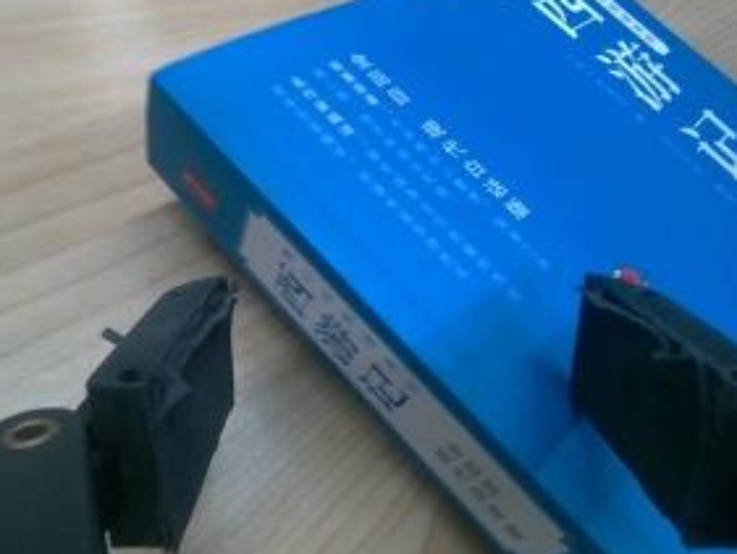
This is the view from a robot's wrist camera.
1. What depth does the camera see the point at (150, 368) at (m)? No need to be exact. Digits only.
0.07
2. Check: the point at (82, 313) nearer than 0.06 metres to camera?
No.
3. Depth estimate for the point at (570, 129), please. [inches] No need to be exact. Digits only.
6
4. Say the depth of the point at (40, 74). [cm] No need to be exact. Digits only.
16
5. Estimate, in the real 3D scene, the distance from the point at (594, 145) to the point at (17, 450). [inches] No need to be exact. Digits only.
6
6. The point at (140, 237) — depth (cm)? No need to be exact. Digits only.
14
